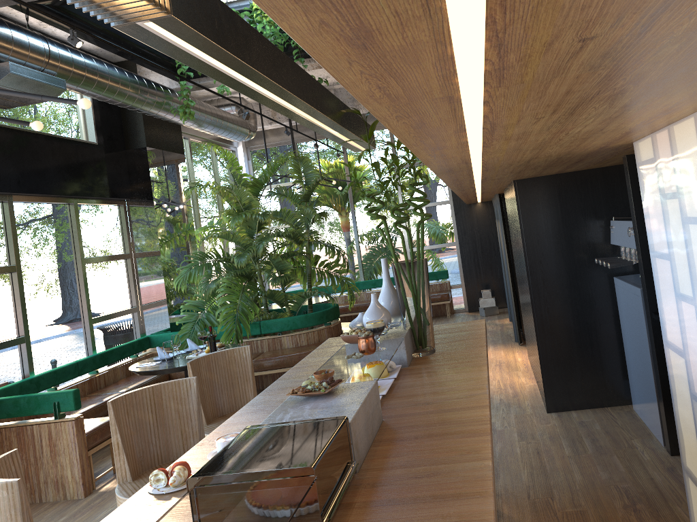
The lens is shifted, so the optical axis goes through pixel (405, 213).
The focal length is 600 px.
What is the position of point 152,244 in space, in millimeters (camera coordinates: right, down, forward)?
(-3294, 412, 7859)

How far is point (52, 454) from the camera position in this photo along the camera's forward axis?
15.7ft

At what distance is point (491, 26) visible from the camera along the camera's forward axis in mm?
888

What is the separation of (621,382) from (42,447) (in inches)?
186

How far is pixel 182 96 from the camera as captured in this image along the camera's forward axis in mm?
7320

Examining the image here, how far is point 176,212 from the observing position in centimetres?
842

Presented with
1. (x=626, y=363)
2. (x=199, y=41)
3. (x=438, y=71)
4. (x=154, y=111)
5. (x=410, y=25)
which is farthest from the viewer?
(x=154, y=111)

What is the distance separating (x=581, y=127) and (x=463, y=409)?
113 centimetres

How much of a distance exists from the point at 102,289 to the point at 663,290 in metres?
6.53

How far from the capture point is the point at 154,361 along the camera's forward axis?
20.3 ft

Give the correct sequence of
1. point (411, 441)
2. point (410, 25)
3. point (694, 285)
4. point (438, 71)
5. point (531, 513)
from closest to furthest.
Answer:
1. point (410, 25)
2. point (438, 71)
3. point (411, 441)
4. point (694, 285)
5. point (531, 513)

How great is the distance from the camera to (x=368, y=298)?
11641 millimetres

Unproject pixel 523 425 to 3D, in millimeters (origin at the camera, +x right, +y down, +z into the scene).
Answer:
(967, 1754, 4983)

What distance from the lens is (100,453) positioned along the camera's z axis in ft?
19.2

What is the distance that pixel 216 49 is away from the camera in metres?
1.66

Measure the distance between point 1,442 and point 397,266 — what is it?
3877 mm

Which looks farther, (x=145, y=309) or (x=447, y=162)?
(x=145, y=309)

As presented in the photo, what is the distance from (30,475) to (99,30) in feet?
13.0

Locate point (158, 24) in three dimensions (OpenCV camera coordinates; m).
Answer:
(-0.59, -0.45, 1.43)

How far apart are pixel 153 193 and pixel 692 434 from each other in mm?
6970

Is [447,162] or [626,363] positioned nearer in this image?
[447,162]

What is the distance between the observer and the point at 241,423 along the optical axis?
8.13 feet

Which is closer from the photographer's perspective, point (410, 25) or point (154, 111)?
point (410, 25)
